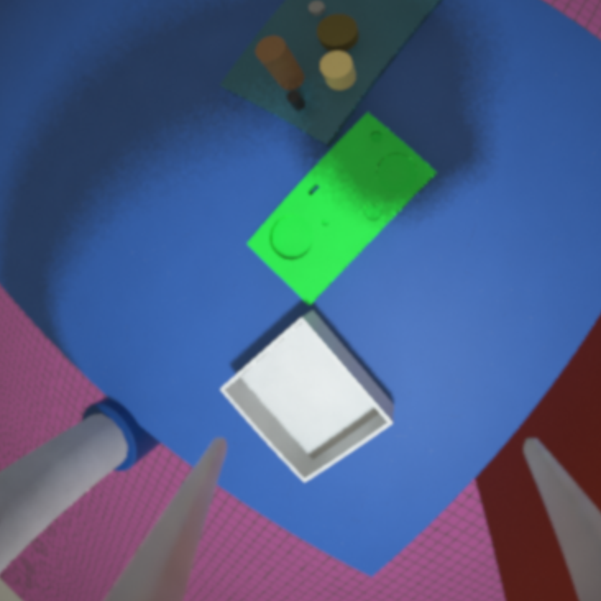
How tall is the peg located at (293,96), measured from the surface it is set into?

About 0.8 inches

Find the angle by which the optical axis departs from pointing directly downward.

About 16 degrees

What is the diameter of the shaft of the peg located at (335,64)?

About 1.1 inches

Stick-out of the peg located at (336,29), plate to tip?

About 0.5 inches

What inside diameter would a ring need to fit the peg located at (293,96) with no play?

About 0.5 inches

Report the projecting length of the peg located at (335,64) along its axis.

About 1.0 inches

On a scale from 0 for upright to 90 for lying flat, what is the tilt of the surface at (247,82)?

About 90 degrees

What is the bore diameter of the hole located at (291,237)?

About 1.6 inches

